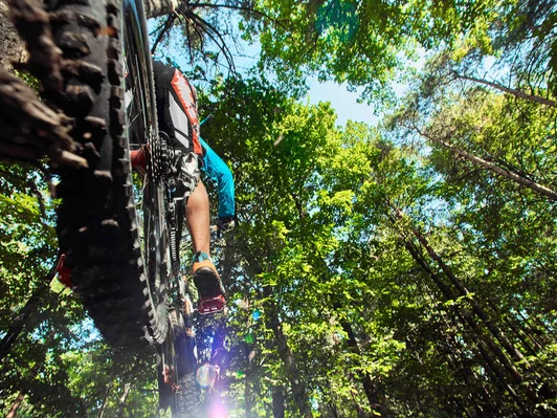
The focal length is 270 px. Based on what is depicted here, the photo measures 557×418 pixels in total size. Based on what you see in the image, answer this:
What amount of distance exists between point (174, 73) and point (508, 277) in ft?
38.2

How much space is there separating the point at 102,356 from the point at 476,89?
18.5 m

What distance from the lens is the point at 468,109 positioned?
11.9 metres

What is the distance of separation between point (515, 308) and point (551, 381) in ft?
13.0

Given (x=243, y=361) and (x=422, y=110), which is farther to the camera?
(x=422, y=110)

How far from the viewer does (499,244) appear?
10.8m

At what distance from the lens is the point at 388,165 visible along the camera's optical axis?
1359 centimetres

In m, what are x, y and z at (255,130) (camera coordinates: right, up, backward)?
(-0.72, 2.55, -8.93)

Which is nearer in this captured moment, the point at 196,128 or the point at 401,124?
the point at 196,128

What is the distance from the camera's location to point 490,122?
1118 centimetres

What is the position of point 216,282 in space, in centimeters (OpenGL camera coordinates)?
(-58, -69, -260)

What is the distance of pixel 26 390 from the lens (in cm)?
811

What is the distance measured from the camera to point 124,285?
154 centimetres

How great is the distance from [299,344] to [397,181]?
7.89 metres

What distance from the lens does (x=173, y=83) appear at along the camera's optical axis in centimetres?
283

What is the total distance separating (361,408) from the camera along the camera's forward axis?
717 centimetres

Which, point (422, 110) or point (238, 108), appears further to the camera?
point (422, 110)

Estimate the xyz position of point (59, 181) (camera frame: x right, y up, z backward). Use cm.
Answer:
(-87, 11, -111)

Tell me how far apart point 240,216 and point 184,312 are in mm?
5190

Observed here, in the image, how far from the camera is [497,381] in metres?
8.30

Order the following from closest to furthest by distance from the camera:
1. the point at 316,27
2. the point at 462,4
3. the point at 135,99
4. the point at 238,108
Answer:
the point at 135,99, the point at 462,4, the point at 316,27, the point at 238,108

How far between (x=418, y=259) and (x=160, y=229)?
1112cm

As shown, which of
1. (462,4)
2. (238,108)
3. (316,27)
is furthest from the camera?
(238,108)
